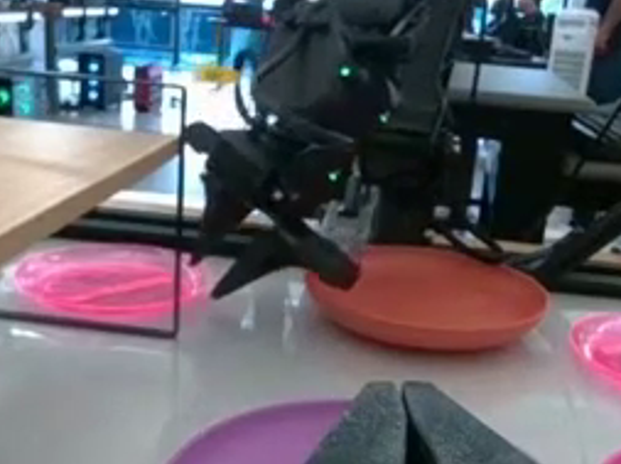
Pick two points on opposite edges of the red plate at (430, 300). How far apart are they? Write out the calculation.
Real size ~ 19.2 cm
Edge pixels: (312, 299), (548, 299)
Size in the image = 548 - 312 = 236 px
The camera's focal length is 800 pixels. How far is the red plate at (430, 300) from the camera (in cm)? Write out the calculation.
Depth = focal length * real size / size in the image = 800 * 19.2 / 236 = 65.1 cm
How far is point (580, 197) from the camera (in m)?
1.081
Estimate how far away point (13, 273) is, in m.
0.695
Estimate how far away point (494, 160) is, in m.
1.068
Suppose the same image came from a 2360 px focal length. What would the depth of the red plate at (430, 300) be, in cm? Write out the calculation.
Depth = focal length * real size / size in the image = 2360 * 19.2 / 236 = 192.0 cm
